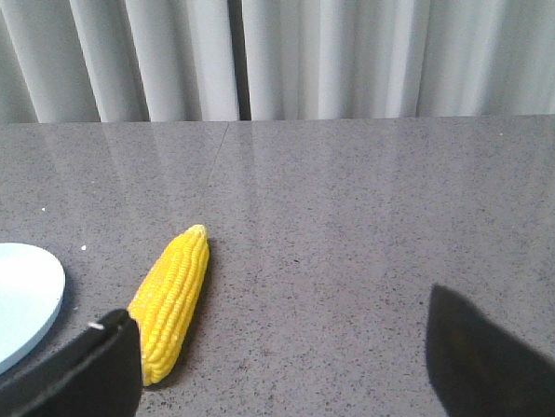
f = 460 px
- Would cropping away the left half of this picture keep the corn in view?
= no
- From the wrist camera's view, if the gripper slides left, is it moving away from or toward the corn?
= toward
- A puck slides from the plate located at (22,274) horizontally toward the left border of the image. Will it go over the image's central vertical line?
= no
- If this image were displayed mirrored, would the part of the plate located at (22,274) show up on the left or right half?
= right
